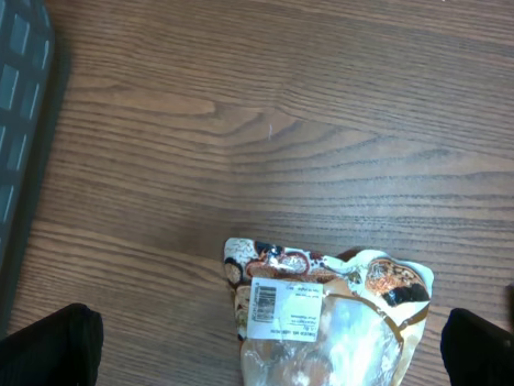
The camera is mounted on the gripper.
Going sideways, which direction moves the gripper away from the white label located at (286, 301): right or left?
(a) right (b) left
b
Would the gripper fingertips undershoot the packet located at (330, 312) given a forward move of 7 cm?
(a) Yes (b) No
a
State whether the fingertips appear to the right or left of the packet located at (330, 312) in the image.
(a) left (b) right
a
